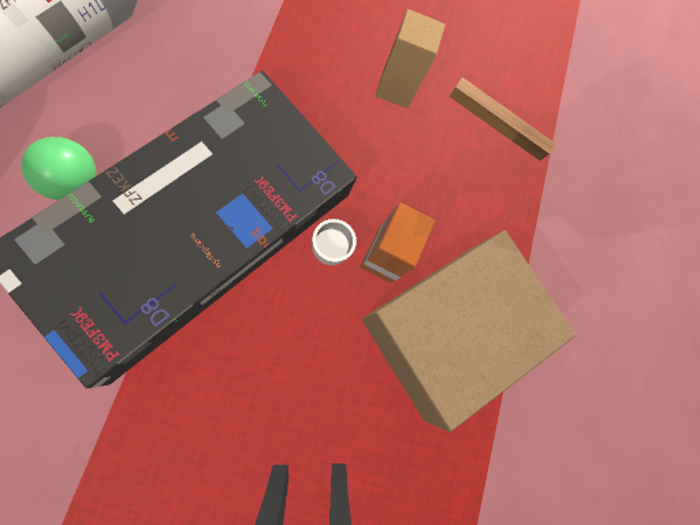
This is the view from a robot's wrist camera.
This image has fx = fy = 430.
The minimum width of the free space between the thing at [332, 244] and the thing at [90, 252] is 0.6 centimetres.
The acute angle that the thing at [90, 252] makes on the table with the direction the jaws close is 41 deg.
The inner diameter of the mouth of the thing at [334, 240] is 2.6 centimetres.
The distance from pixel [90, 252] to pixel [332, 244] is 15.2 centimetres.
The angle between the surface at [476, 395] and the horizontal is 0 deg.
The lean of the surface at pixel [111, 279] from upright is 90 deg.
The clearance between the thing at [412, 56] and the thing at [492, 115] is 3.1 centimetres.
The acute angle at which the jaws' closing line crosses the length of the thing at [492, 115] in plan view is 34 deg.
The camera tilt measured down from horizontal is 74 deg.
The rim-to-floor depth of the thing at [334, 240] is 1.5 centimetres.
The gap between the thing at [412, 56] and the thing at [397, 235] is 10.6 centimetres.
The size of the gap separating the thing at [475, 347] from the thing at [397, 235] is 1.0 centimetres.
